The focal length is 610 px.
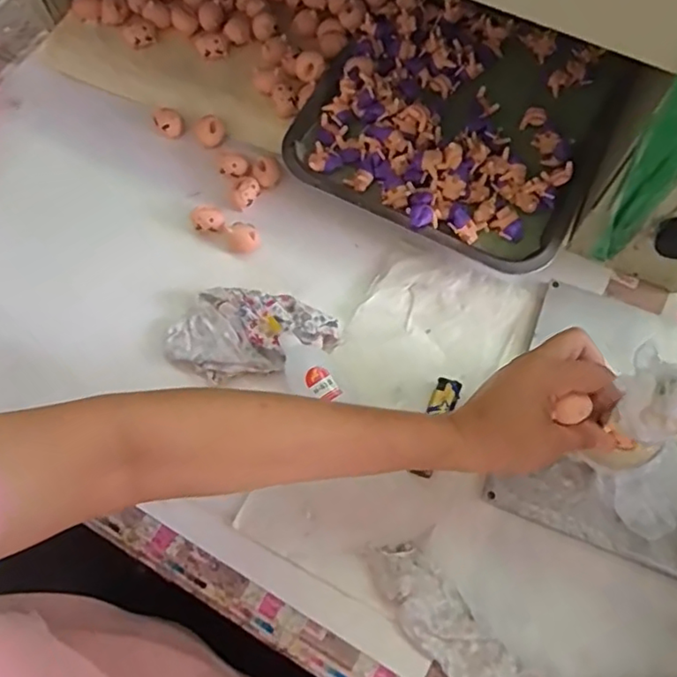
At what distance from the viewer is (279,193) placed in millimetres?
570

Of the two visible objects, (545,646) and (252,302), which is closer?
(545,646)

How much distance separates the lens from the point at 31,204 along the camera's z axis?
559 mm

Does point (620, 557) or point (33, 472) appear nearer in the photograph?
point (33, 472)

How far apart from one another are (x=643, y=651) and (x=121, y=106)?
0.649 m

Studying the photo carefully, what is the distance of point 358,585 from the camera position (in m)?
0.456

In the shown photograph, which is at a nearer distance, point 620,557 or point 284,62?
point 620,557

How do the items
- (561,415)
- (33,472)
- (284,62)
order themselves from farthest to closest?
(284,62)
(561,415)
(33,472)

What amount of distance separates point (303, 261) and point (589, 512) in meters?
0.312

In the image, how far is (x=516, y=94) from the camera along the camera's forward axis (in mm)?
590

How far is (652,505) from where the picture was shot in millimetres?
458

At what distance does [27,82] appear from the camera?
611mm

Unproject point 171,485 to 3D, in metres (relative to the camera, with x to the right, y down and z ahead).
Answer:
(-0.099, 0.087, 0.365)

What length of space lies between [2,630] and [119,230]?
34.9 centimetres

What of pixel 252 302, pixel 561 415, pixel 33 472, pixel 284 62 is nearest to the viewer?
pixel 33 472

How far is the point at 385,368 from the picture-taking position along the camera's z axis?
1.694 feet

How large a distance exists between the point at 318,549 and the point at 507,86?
0.459 metres

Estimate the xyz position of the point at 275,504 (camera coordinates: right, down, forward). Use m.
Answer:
(-0.049, 0.129, 0.477)

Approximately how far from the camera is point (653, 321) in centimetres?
52.1

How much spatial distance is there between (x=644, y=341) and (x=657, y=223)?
0.322ft

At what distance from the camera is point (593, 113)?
0.596 meters

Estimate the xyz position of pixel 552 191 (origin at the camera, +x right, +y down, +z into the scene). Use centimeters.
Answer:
(18.9, -12.9, 54.2)

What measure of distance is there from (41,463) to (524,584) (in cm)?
34.4
